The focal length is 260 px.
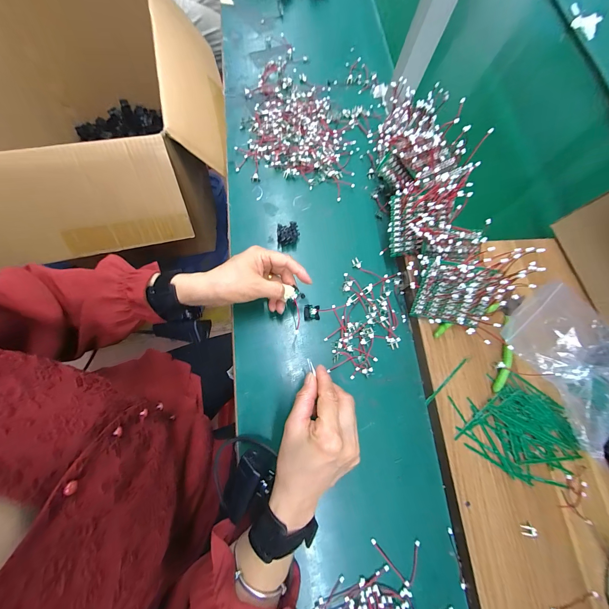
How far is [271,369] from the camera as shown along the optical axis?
361mm

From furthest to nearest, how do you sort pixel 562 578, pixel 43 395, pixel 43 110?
pixel 43 110 > pixel 562 578 > pixel 43 395

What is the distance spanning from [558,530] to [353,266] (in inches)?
15.75

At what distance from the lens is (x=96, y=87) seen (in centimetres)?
76.4

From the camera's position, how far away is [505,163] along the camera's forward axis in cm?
83.9

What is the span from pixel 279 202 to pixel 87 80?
80.1 centimetres

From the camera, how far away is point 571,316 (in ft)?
1.225

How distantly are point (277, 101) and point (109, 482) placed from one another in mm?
596

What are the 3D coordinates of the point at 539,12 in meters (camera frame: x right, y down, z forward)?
(0.643, -0.799, 0.724)

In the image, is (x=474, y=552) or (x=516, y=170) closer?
(x=474, y=552)

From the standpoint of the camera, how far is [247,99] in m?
0.491

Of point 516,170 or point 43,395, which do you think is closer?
point 43,395

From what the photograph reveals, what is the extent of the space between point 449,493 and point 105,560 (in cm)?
35.1

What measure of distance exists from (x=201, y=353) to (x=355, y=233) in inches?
15.87

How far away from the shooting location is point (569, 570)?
29.3 cm

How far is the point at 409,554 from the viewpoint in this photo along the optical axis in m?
0.312

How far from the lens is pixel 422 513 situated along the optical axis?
0.328 m

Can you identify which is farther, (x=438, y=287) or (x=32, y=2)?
(x=32, y=2)

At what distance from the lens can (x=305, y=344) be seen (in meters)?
0.372

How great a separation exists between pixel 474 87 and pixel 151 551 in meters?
1.339

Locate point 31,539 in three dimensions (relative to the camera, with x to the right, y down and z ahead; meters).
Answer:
(-0.168, 0.145, 0.163)

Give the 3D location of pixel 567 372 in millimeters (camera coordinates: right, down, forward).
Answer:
(311, 81, 312)

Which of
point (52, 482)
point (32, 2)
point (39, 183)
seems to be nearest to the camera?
point (52, 482)
